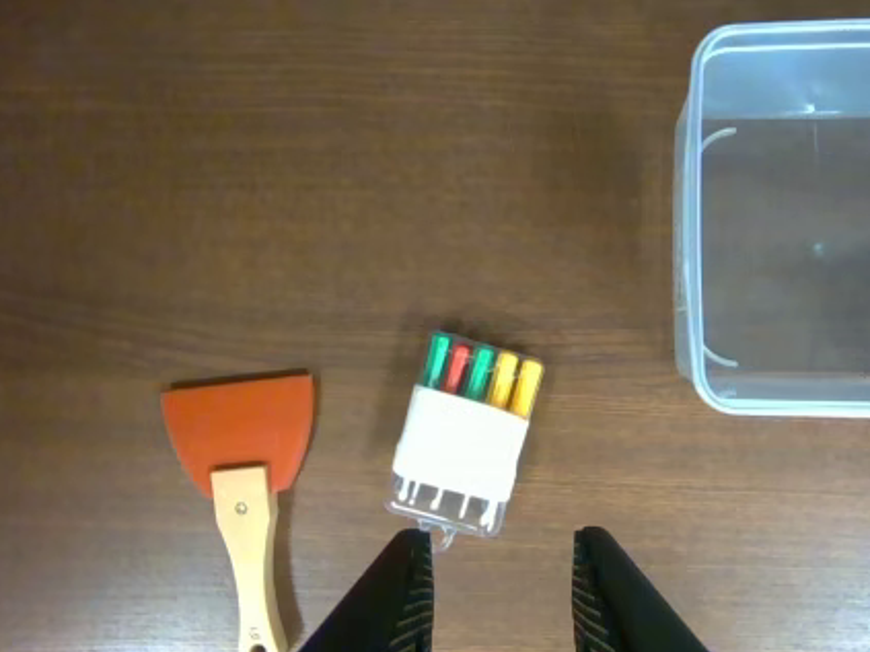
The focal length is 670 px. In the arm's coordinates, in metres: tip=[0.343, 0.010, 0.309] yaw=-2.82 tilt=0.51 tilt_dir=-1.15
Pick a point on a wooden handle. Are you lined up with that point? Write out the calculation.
Wooden handle: pixel (243, 498)
Where the gripper would land: (534, 409)
Offset right in the picture ≈ -0.176 m
Offset up in the picture ≈ -0.057 m
Picture right, in the arm's axes = (cos(yaw), sin(yaw)) = (cos(-2.82), sin(-2.82)) = (-0.949, -0.316)
Picture up, in the arm's axes = (-sin(yaw), cos(yaw)) = (0.316, -0.949)
Move = offset right × picture right + offset up × picture up = -0.176 × (-0.949, -0.316) + (-0.057) × (0.316, -0.949) = (0.149, 0.110) m
Goal = tip + move = (0.343, 0.010) + (0.149, 0.110) = (0.492, 0.120) m
Length of the move = √(0.149² + 0.110²) = 0.185 m
Lined up (within 0.02 m)? 0.185 ≥ 0.02, so no
